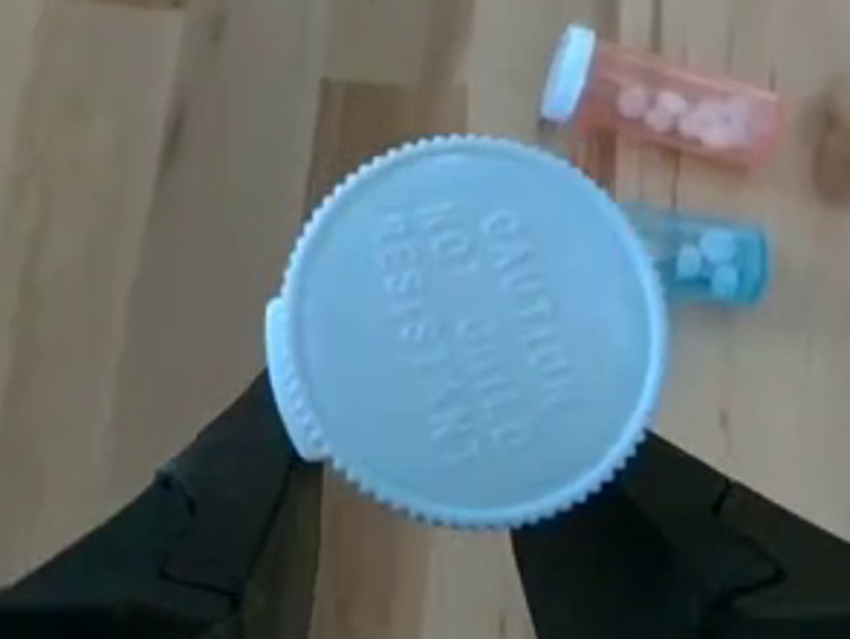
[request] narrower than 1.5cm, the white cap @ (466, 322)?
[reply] no
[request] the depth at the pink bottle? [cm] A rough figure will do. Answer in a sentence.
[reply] It's about 26cm away.
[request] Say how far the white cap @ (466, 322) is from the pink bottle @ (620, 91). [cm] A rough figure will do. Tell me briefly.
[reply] About 21cm apart.
